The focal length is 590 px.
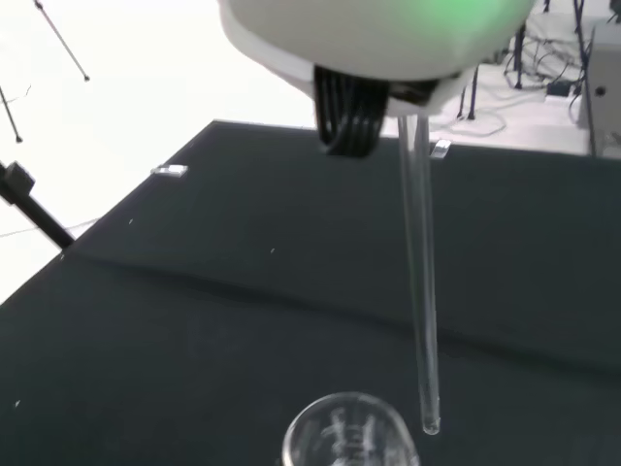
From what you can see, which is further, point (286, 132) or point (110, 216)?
point (286, 132)

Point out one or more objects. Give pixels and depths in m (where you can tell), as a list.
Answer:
- cloth [195,321]: 0.545 m
- rod [419,282]
- beaker [348,435]

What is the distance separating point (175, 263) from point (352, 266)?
0.185 metres

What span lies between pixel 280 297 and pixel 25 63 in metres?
3.291

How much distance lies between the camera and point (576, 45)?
287.4 centimetres

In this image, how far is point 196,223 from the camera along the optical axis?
67.4 centimetres

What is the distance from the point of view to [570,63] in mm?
2704

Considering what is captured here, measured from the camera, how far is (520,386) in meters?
0.460

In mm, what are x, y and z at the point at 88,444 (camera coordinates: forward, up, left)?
(450, -158, 169)

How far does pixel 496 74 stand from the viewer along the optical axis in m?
2.716

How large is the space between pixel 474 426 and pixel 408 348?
0.087m

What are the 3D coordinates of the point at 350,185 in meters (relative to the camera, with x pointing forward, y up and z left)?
(0.711, 0.058, -0.045)

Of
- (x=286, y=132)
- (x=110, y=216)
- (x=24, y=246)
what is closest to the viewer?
(x=110, y=216)

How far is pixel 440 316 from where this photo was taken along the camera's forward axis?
526mm

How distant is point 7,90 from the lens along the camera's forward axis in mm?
2998

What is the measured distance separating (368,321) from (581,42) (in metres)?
1.921

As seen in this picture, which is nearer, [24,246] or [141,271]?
[141,271]

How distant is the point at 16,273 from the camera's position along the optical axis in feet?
6.156
